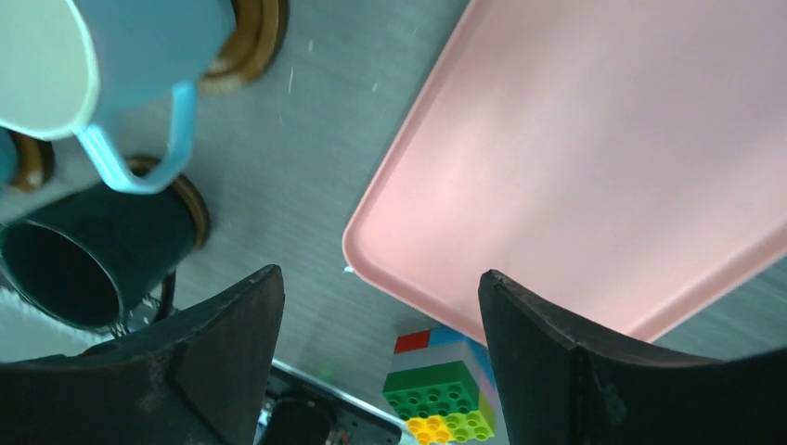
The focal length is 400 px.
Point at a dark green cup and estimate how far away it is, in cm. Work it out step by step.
Location: (94, 247)
Endpoints: (75, 194), (128, 310)
Apparent size = sqrt((128 - 75)^2 + (310 - 194)^2) = 128 px
Actual size ≈ 8.2 cm
Depth = focal length * actual size / apparent size = 400 * 8.2 / 128 = 25.6 cm
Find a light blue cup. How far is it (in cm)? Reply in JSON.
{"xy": [99, 55], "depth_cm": 13.3}
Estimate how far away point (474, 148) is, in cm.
24.1
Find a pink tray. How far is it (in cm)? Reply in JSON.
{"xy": [583, 171], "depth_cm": 23.4}
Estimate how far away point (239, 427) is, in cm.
10.5
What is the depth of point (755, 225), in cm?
22.9
